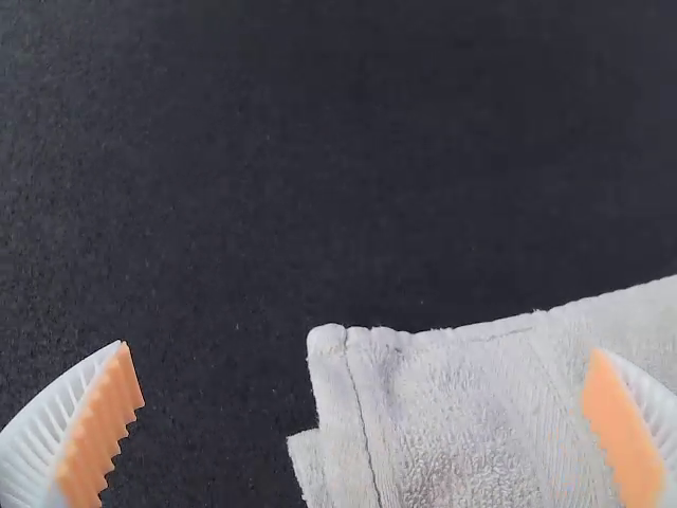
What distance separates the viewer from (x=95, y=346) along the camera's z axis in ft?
0.69

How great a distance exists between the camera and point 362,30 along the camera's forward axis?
29.7 cm

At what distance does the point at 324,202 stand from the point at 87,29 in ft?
0.66

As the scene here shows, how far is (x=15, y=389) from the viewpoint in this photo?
0.20 meters

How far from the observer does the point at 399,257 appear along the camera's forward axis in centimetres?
23.7

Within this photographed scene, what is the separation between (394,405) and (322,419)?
0.088 ft

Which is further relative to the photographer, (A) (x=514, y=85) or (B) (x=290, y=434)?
(A) (x=514, y=85)

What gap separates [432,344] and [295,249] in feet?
0.22

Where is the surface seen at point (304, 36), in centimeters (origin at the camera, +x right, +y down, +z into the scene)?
(-3.3, -12.3, 29.2)

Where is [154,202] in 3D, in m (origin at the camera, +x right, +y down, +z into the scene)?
(-0.092, -0.027, 0.241)

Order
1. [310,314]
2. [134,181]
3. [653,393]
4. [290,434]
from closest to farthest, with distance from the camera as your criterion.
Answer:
[653,393], [290,434], [310,314], [134,181]

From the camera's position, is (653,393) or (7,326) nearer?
(653,393)

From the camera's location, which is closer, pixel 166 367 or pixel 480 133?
pixel 166 367

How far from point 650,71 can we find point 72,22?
369mm

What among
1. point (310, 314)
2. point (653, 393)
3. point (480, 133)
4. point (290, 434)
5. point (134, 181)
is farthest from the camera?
point (480, 133)

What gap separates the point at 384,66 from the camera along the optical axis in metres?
0.28

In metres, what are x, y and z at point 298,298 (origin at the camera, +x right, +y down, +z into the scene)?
(-0.026, 0.013, 0.226)

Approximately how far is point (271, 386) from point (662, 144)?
239 millimetres

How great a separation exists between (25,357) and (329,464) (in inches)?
5.34

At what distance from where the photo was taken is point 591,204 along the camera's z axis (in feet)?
0.84

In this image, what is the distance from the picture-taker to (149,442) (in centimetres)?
19.7

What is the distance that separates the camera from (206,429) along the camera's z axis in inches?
7.93

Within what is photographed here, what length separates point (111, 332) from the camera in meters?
0.21
